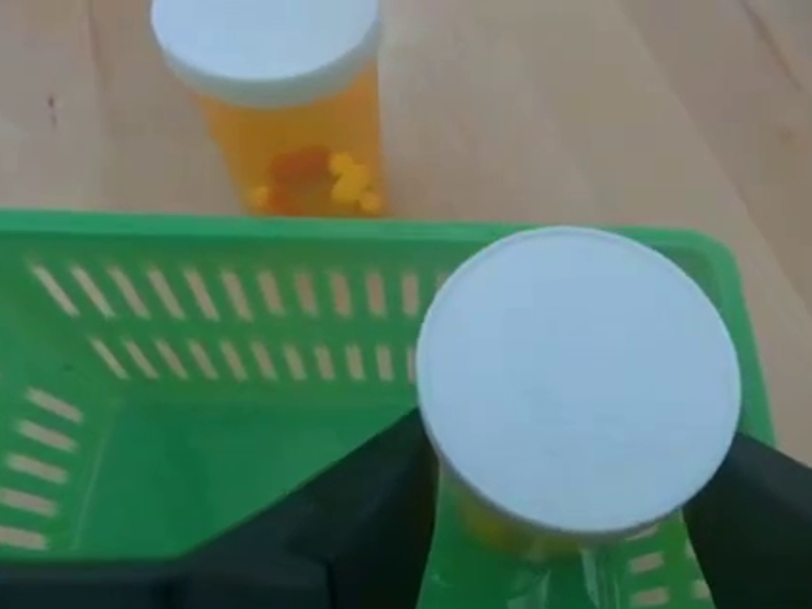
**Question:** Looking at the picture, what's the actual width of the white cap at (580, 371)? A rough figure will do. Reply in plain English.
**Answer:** The white cap at (580, 371) measures 4 cm across.

